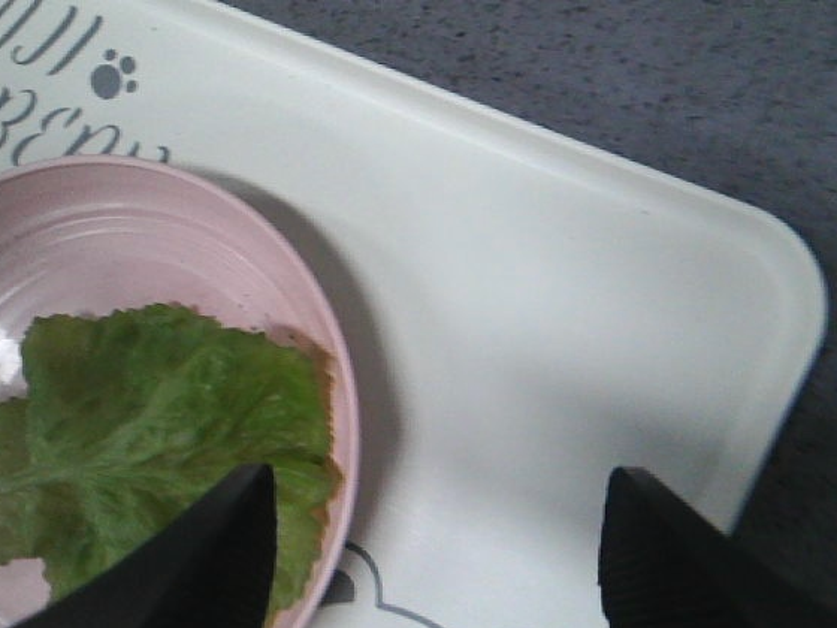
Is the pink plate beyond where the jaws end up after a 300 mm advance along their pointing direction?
no
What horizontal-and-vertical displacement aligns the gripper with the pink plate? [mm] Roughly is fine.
left by 136 mm and up by 7 mm
